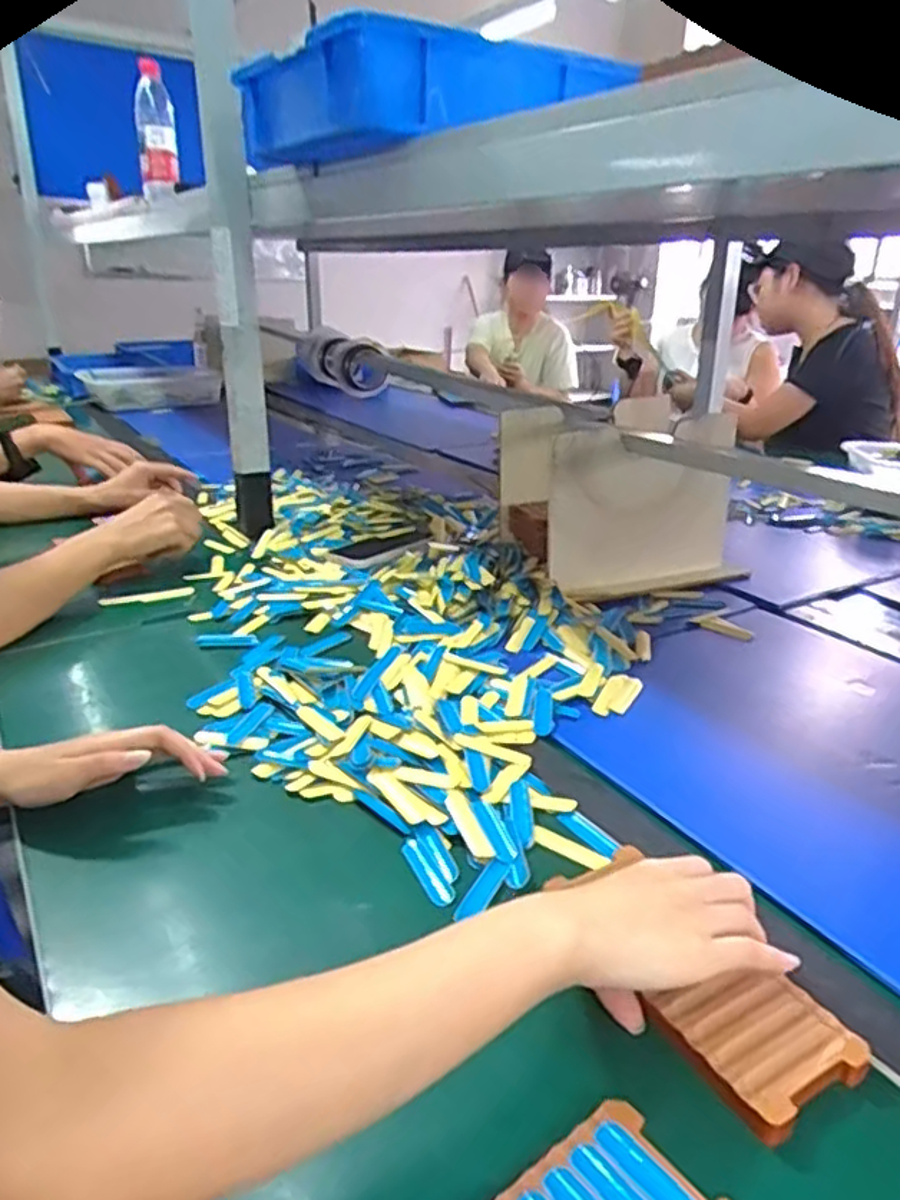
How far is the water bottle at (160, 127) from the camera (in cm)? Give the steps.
Edges: (147, 56), (163, 192)
Physical size ≈ 26.4 cm
Size in pixels = sqrt((163 - 147)^2 + (192 - 56)^2) = 137 px
Focal length ≈ 800 px
Distance = focal length * physical size / size in pixels = 800 * 26.4 / 137 = 154.2 cm
